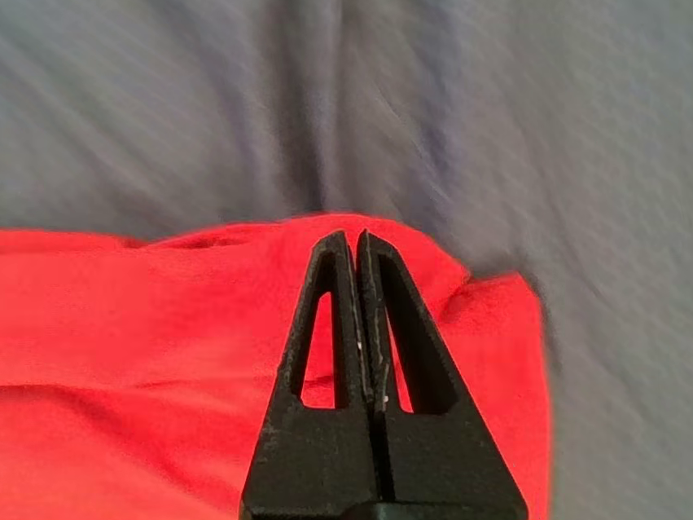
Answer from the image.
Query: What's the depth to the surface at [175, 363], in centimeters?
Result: 17.7cm
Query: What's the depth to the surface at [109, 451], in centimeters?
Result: 19.1cm
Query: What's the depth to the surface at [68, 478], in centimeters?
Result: 19.4cm
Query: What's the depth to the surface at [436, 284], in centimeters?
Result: 17.4cm
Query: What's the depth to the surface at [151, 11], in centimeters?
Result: 20.4cm
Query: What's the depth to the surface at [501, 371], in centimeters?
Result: 17.9cm
